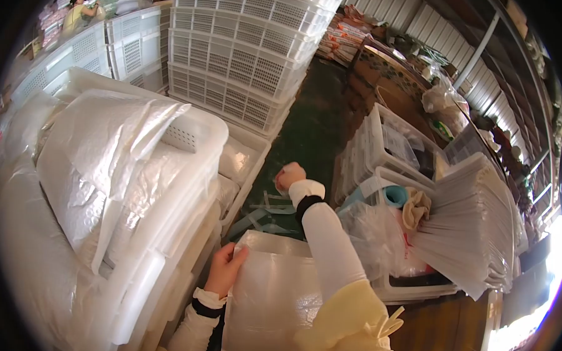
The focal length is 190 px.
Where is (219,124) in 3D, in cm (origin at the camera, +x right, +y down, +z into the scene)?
(-6.5, -5.5, 19.5)

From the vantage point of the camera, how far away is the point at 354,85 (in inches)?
67.72

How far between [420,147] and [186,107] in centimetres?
95.1

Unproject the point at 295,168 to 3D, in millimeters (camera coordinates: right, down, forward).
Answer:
(34, -16, 468)

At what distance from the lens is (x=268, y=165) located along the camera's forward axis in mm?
1188

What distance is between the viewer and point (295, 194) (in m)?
0.402

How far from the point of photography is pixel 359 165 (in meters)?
0.815

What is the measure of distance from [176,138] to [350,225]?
39.7 cm

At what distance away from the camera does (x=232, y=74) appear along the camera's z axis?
650mm

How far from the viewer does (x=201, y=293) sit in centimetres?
27.5

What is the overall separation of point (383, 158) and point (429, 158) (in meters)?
0.353

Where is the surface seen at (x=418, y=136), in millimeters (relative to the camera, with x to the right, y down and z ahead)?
(715, -211, 807)

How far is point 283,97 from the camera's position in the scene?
26.96 inches

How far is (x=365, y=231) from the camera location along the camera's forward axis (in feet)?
1.326

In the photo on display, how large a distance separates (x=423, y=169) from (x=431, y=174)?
0.158 ft

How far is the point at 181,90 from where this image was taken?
771 millimetres
